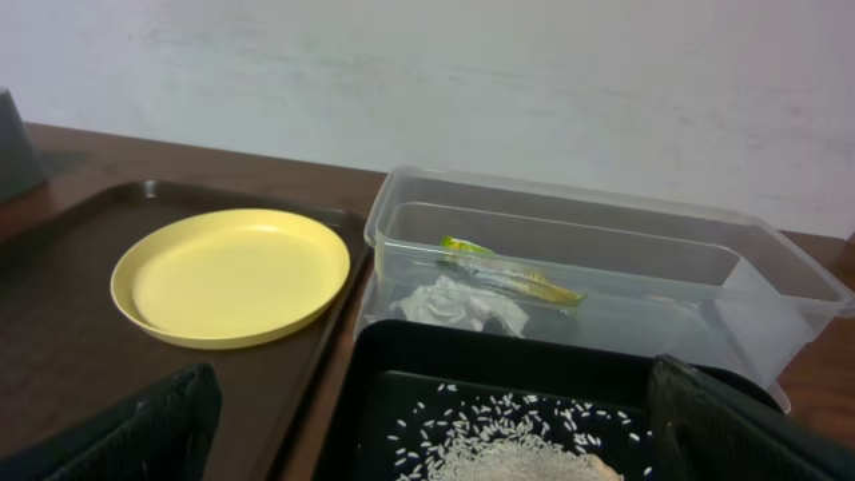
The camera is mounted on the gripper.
L/R offset from the jaws to the yellow plate at (233,275): left by 16.8 centimeters
lateral correction for the black tray at (82,358): left
the black tray at (82,358) offset from the jaw tips along pointing direction: 15.8 centimeters
forward distance from the gripper tips along the tool axis to the yellow plate at (233,275): 25.7 centimeters
